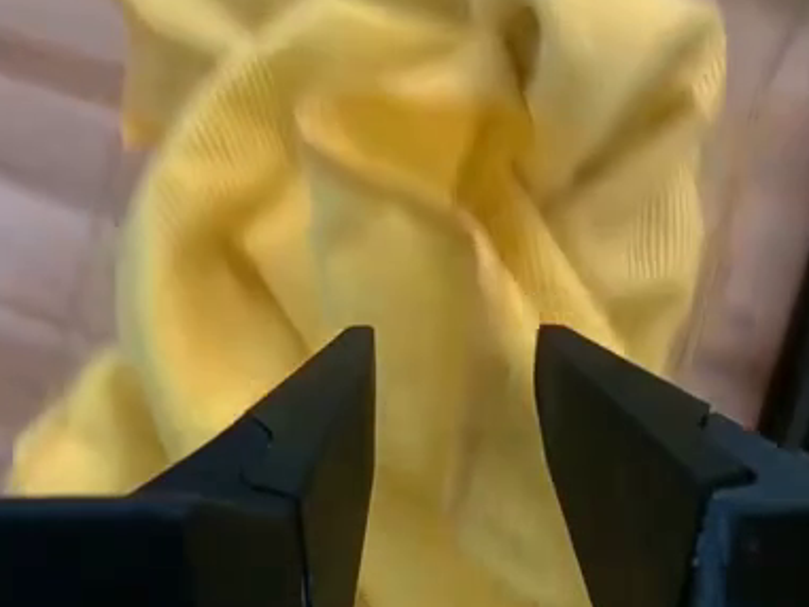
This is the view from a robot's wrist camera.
Is the yellow cloth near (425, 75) still farther away than 90 mm along the line the tool tip is pointing? (Y/N)
N
how far left or right do the fingers have to go to be in line with the yellow cloth
Use millimetres.
Should be 5 mm to the left.
Looking through the gripper camera, what's the vertical distance between the gripper's aim line and the yellow cloth? Use millimetres.
The yellow cloth is 35 mm up.
